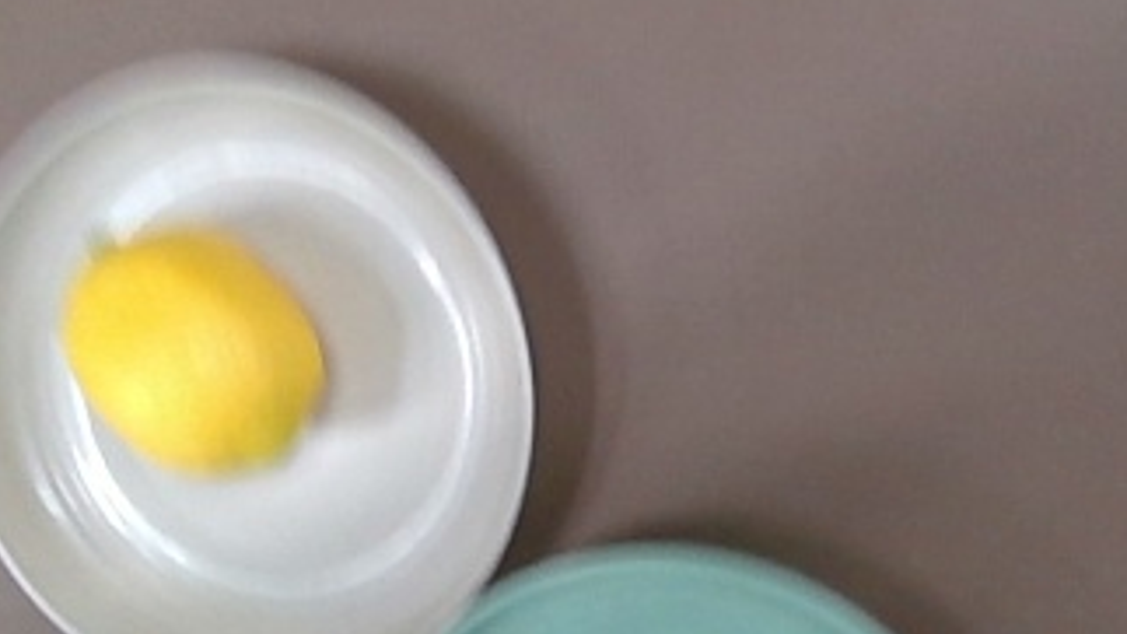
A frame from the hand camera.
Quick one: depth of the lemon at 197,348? ~37.8 cm
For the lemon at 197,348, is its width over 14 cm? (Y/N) N
